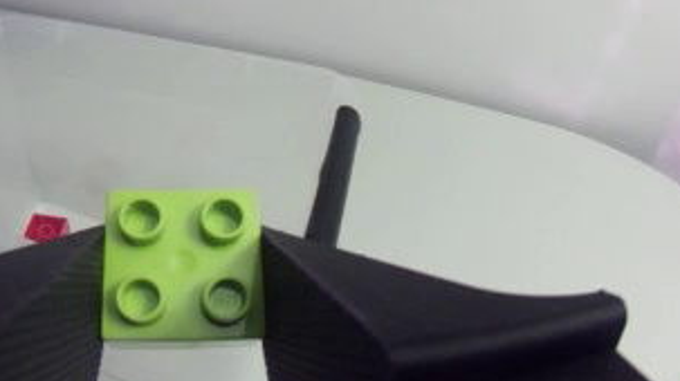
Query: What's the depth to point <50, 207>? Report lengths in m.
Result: Its depth is about 0.415 metres.
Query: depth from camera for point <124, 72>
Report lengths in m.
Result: Roughly 0.326 metres.
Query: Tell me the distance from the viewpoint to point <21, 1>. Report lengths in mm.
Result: 660 millimetres, roughly.
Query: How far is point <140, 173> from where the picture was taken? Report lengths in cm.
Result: I'd say 38.2 centimetres.
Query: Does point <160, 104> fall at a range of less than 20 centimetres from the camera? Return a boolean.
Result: False
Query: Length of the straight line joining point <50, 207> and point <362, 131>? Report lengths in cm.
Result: The distance is about 34.1 centimetres.
